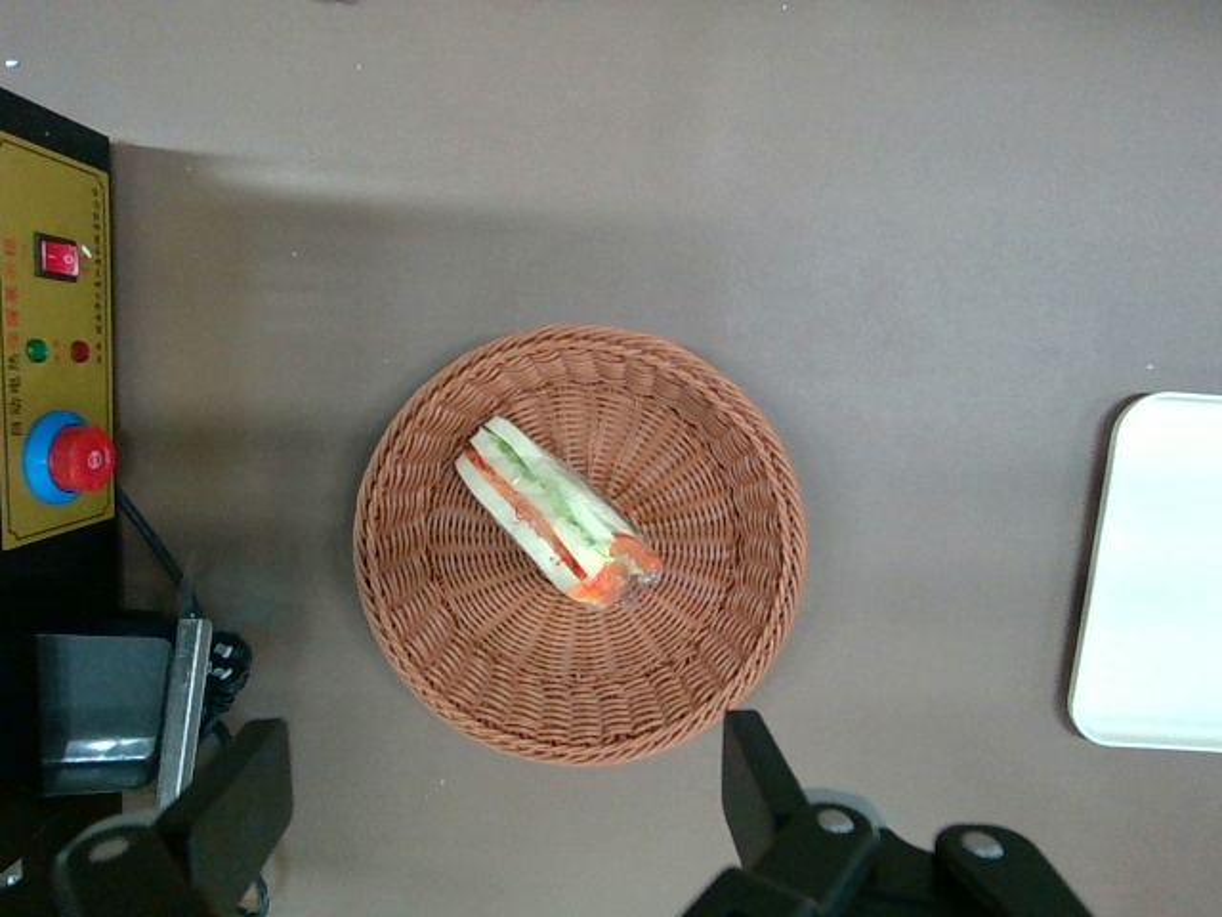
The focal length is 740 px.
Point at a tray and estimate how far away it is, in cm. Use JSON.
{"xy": [1154, 572], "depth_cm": 54.1}
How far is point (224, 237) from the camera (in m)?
0.505
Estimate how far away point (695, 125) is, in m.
0.499
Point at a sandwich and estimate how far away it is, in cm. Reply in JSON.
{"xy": [558, 514], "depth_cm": 43.1}
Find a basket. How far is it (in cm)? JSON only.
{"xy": [442, 648], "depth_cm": 51.7}
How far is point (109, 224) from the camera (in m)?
0.498
